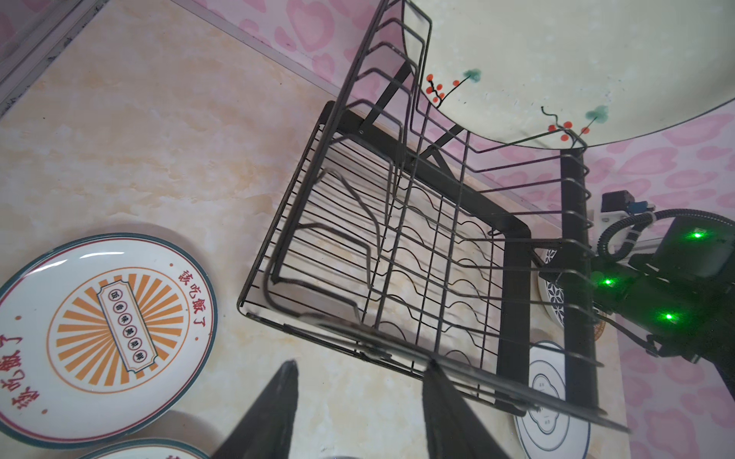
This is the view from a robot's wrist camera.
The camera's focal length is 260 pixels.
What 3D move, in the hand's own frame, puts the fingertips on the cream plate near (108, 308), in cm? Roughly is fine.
left 25cm, down 10cm, forward 13cm

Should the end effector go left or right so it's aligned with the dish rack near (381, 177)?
right

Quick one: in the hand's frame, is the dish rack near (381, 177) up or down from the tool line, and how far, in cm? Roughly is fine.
down 4cm

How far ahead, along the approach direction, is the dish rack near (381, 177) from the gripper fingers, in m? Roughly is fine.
around 0.36m

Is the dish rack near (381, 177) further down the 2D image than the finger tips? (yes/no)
no

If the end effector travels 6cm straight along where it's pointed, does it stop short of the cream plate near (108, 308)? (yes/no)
yes

